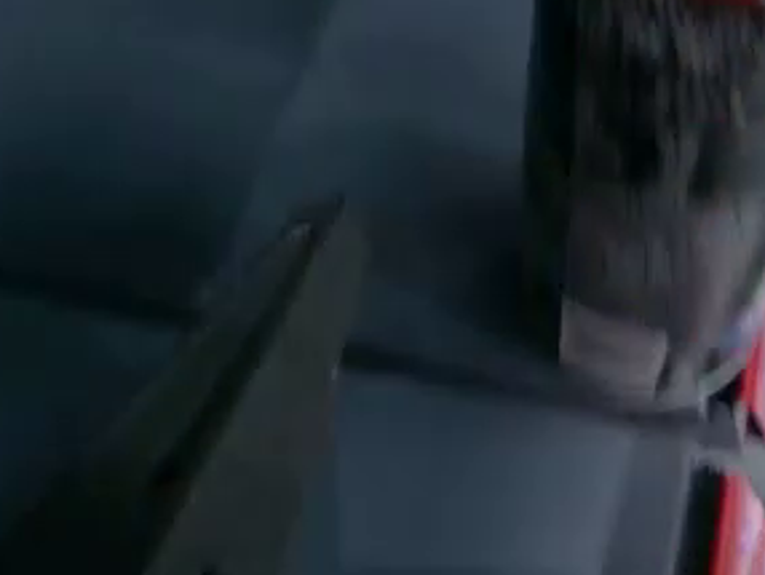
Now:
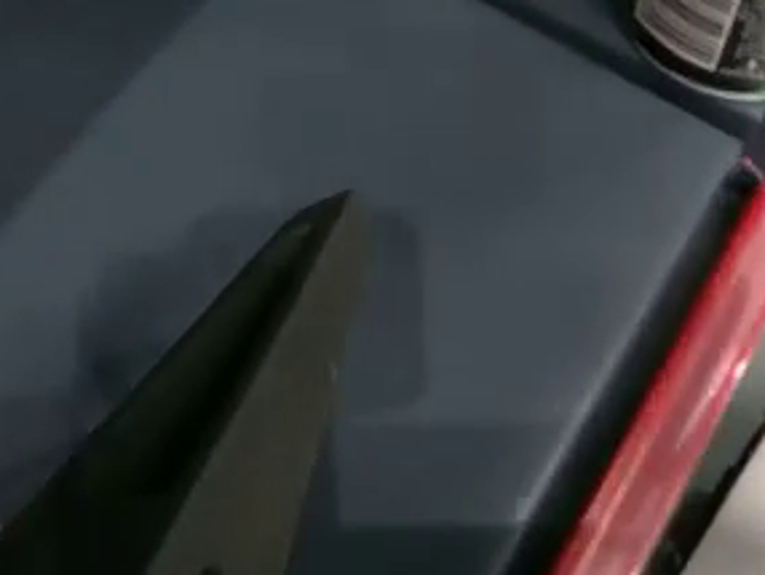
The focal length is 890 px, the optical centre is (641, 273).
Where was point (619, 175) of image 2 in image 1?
[594, 519]
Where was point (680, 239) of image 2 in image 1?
[673, 568]
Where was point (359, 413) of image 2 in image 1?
out of view
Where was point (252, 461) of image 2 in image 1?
on the gripper
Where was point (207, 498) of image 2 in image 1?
on the gripper
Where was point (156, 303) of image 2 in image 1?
out of view
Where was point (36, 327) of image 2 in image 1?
out of view
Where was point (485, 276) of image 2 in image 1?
out of view
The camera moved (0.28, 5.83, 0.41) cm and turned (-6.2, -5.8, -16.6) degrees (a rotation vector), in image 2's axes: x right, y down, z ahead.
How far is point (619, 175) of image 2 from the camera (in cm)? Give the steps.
Match in image 1: (594, 519)
Lens distortion: small
With the camera's turn undone = (594, 519) rotated by (6.2, 5.8, 16.6) degrees = (630, 408)
Parallax in y = 408 - 175 = 233 px
Pixels from centre = 408 - 273 = 135 px
Depth = (focal length * move down - pixels from centre * move ahead) / parallax = (890 * 5.83 - 135 * 0.41) / 233 = (5188.7 - 55.35) / 233 = 5133.35 / 233 = 22.0 cm
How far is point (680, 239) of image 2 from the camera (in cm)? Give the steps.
Match in image 1: (673, 568)
Lens distortion: small
With the camera's turn undone = (673, 568) rotated by (6.2, 5.8, 16.6) degrees = (690, 476)
Parallax in y = 476 - 239 = 237 px
Pixels from centre = 476 - 273 = 203 px
Depth = (focal length * move down - pixels from centre * move ahead) / parallax = (890 * 5.83 - 203 * 0.41) / 237 = (5188.7 - 83.23) / 237 = 5105.47 / 237 = 21.5 cm
